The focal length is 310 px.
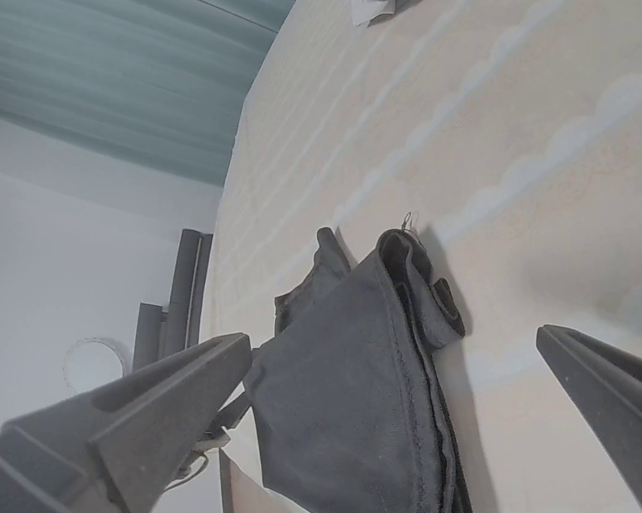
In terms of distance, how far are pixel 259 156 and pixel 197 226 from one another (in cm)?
209.9

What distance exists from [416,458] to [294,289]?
22.2 centimetres

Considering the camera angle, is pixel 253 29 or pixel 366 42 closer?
pixel 366 42

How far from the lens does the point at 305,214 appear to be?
15.00 inches

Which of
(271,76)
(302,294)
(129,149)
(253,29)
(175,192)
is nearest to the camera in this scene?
(302,294)

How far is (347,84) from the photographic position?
32.9 centimetres

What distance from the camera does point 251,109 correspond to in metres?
1.17

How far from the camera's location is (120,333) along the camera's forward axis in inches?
96.23

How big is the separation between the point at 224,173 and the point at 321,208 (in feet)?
8.28

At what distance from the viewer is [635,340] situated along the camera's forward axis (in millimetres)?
78

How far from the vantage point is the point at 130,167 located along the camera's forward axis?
2456mm

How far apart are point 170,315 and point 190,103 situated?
5.043 feet

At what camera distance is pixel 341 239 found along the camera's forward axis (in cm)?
28.6

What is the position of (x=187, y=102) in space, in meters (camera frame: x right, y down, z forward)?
(-0.929, -0.965, 1.890)

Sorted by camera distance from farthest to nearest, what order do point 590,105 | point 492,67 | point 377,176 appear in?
point 377,176 → point 492,67 → point 590,105

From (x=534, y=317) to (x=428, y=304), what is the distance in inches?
2.16

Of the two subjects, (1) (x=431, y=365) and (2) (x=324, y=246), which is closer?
(1) (x=431, y=365)

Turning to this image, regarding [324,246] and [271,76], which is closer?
[324,246]

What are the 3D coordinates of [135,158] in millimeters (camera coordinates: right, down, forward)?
(-1589, -730, 2428)

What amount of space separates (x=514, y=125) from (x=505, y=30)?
69 mm

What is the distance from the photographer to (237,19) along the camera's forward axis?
1.33m

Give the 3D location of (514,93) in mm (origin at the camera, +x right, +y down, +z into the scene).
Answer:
(101, -83, 130)

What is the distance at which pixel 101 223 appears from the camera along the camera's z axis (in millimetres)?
2527
